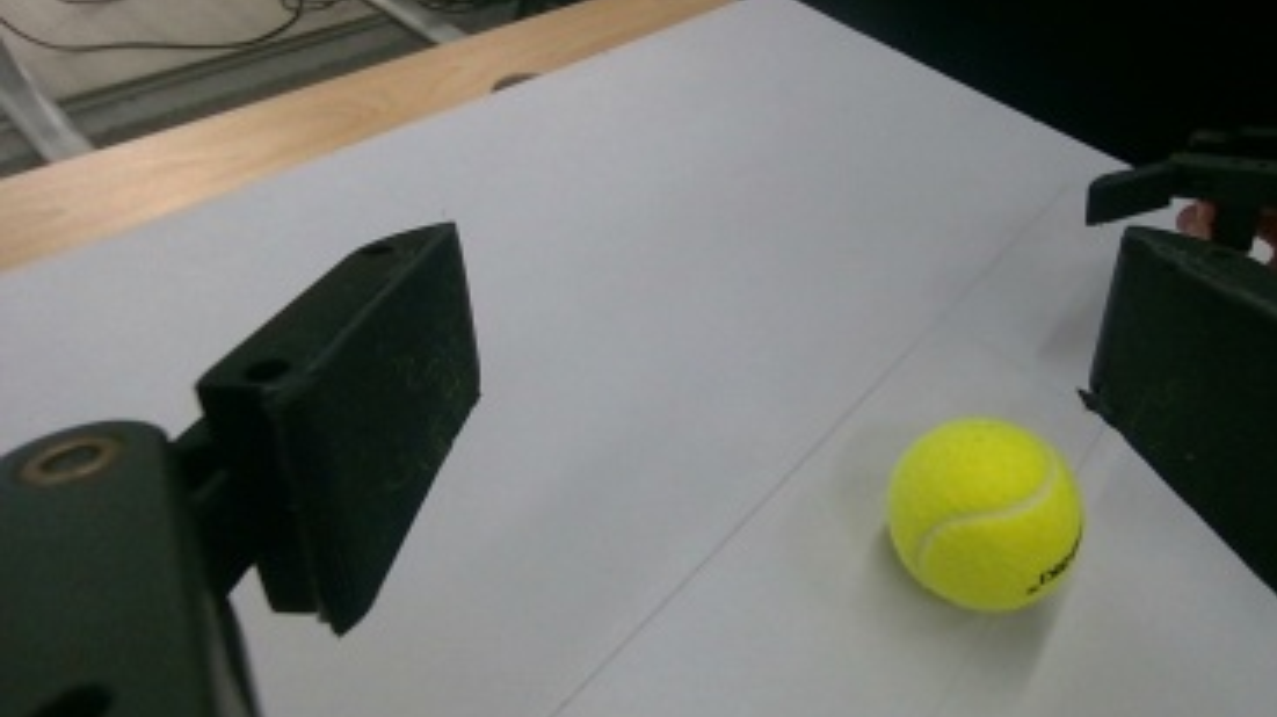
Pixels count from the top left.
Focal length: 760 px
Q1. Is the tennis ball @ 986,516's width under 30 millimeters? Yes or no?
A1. no

